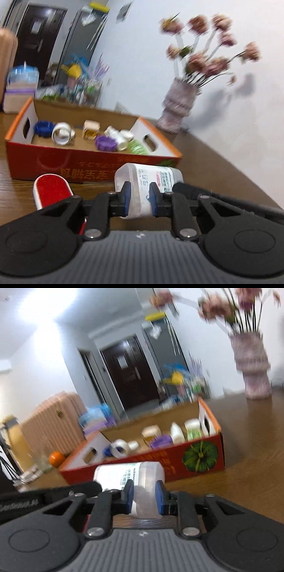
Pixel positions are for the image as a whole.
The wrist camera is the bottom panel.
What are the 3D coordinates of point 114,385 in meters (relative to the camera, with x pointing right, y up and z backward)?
(-0.819, 1.331, -4.677)

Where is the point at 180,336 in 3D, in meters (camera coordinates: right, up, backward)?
(0.608, 1.520, -2.257)

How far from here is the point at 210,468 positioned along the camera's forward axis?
23.8 centimetres

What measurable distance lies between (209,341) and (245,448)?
4.456 ft

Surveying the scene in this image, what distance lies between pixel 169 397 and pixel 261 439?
3.008 m

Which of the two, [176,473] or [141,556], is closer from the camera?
[141,556]

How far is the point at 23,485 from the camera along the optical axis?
0.534 metres

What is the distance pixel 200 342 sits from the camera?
148.7 cm

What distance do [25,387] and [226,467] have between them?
3626 millimetres

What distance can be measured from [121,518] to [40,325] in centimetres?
343.1

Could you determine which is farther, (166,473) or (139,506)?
(166,473)

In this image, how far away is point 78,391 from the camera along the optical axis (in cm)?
270.5

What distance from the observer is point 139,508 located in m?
0.130

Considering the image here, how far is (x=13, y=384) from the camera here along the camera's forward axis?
2625mm

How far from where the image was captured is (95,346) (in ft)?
13.825

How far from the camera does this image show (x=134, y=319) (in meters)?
3.749

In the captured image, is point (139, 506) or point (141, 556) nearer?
point (141, 556)
